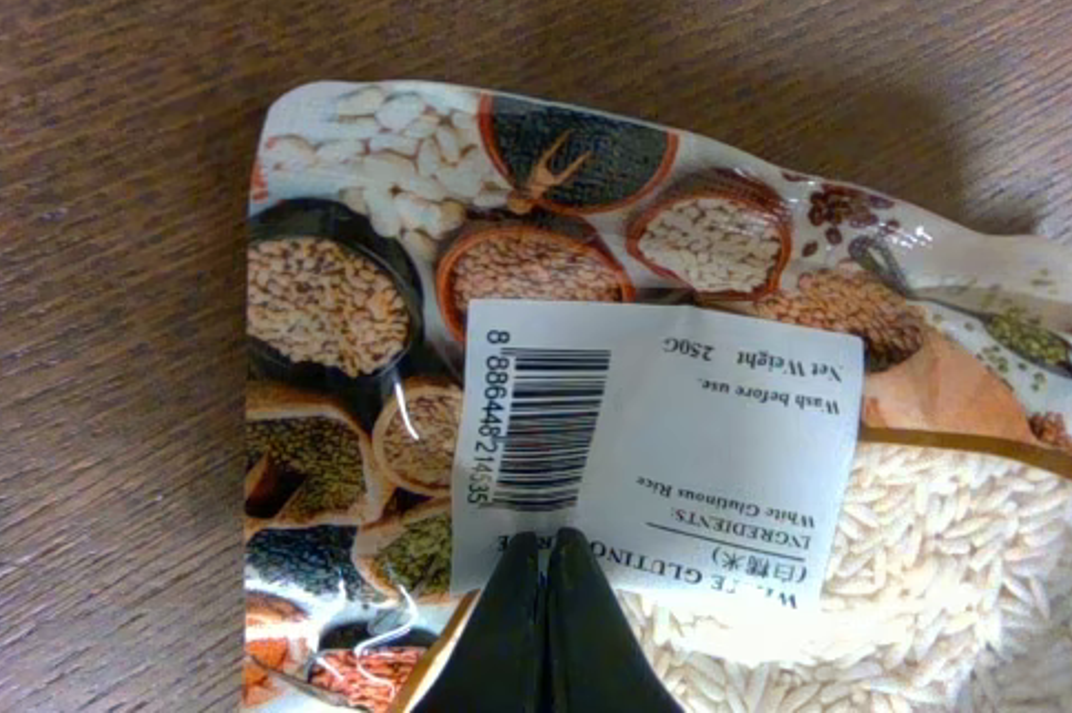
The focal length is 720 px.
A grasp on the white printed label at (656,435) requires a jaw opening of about 4.8 centimeters.
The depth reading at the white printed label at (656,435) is 8.8 centimeters.
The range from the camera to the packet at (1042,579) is 9.3 centimeters.
